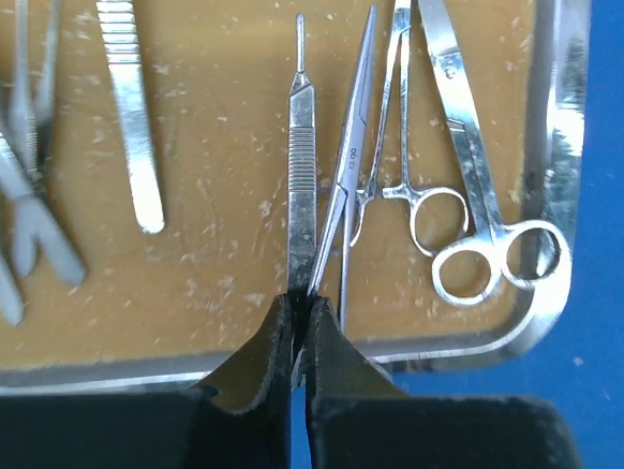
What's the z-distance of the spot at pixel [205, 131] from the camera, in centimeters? 15.3 centimeters
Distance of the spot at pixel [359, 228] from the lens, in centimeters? 15.9 centimeters
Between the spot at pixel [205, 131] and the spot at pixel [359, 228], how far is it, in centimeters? 6.7 centimeters
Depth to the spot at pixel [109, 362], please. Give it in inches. 6.9 inches
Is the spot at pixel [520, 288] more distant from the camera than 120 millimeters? yes
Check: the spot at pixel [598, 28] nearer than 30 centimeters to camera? yes
